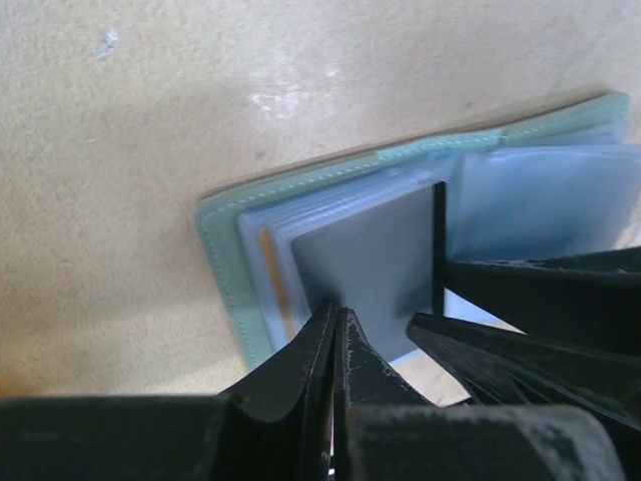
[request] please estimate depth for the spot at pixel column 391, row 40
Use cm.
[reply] 11.5 cm or so.
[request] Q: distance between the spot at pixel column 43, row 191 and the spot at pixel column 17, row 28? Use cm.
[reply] Estimated: 3.7 cm.
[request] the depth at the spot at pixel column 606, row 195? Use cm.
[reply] 17.5 cm.
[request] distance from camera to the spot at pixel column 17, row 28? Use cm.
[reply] 9.1 cm, roughly.
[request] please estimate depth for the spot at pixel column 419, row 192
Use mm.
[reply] Roughly 143 mm from the viewpoint.
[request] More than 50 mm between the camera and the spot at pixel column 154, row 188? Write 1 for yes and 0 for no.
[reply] 1
